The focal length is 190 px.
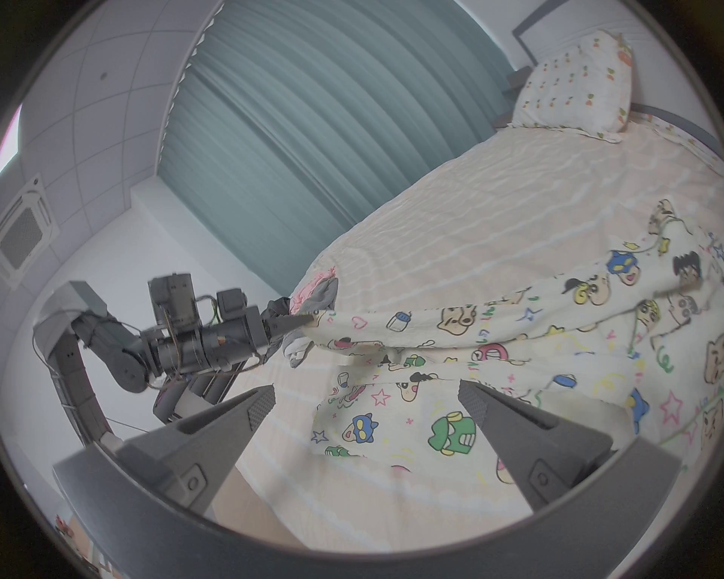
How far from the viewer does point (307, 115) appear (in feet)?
3.75

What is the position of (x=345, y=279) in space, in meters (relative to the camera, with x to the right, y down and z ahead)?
(-0.058, -0.037, 0.714)

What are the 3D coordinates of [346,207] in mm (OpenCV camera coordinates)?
(-129, -709, 1610)

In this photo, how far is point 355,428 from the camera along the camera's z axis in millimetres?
230

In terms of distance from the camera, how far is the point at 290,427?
338 millimetres

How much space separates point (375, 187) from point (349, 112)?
609 millimetres

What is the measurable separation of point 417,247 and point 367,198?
1215 mm

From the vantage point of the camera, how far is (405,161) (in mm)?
1261

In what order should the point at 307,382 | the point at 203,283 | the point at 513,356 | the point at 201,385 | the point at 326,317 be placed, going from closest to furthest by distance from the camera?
the point at 513,356 < the point at 326,317 < the point at 307,382 < the point at 201,385 < the point at 203,283

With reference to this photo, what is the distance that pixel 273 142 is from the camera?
1.30 m

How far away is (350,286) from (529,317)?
0.51 metres

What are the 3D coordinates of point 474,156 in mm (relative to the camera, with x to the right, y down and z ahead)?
(514, -602, 700)

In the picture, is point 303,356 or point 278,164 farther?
point 278,164

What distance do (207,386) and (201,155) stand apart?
2.49m

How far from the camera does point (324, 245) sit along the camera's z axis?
1.93m

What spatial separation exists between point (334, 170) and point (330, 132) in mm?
307

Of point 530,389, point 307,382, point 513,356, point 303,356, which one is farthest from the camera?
point 303,356

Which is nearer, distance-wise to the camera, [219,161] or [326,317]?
[326,317]

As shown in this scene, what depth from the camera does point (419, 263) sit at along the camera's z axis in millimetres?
437

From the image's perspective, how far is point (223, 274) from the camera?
2.16 meters

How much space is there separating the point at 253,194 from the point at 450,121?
1.83m

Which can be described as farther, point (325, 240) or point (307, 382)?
point (325, 240)

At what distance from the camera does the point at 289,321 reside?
253 mm
